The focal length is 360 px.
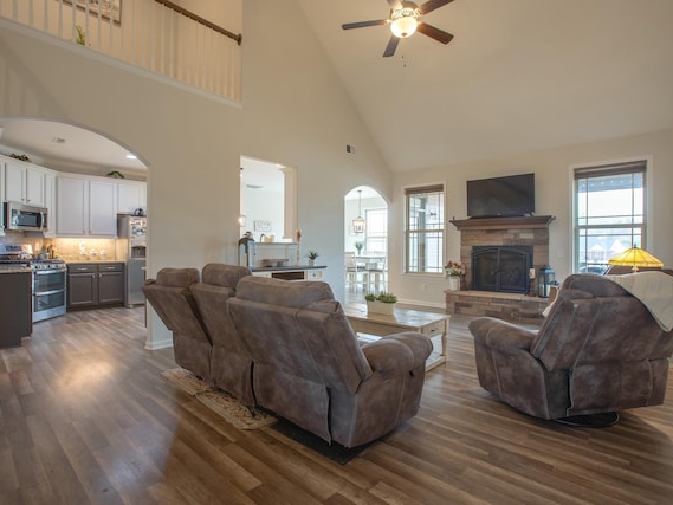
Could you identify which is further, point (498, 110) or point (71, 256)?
point (71, 256)

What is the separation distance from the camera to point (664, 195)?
5359 millimetres

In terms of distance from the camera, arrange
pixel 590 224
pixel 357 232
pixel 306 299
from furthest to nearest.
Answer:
pixel 357 232 > pixel 590 224 > pixel 306 299

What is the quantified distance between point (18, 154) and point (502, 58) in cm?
825

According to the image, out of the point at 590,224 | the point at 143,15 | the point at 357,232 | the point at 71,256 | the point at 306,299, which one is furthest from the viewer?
the point at 357,232

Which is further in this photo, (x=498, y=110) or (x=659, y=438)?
(x=498, y=110)

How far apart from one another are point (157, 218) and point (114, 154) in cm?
342

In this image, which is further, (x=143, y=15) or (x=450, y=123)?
(x=450, y=123)

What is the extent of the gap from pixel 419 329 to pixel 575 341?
1.41 meters

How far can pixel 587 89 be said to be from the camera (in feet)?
17.5

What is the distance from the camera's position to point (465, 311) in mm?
6672

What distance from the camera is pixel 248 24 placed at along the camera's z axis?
17.9 ft

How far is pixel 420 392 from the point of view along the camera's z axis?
252cm

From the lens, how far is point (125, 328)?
18.1ft

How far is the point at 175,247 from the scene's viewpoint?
4640mm

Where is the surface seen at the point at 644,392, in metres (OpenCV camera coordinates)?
(2.16, 0.98, 2.56)

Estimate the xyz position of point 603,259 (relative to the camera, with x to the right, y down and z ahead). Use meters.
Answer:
(4.37, 0.11, 5.94)

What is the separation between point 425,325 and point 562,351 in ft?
4.56

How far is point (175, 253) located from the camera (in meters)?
4.64

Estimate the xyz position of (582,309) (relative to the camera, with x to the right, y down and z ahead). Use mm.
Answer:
(1533, 353, 2265)

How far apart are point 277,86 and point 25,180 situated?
466cm

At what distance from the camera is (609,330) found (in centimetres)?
235

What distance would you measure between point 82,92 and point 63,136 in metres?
2.54
